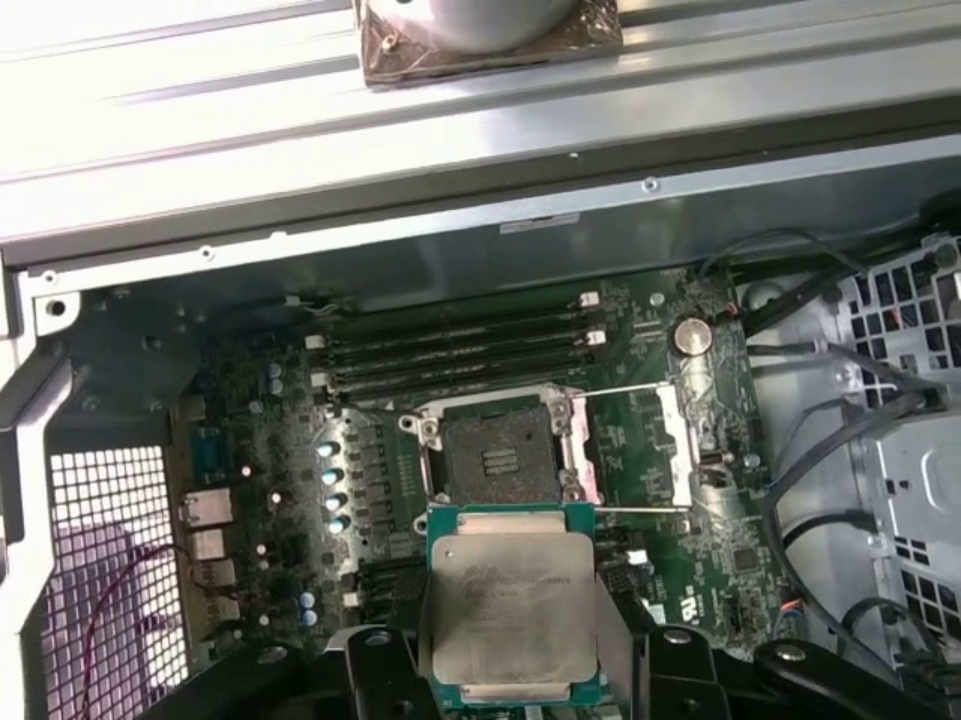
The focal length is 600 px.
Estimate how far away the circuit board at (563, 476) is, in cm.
31.6
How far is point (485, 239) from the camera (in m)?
0.234
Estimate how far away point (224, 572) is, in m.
0.307
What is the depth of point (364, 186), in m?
0.183
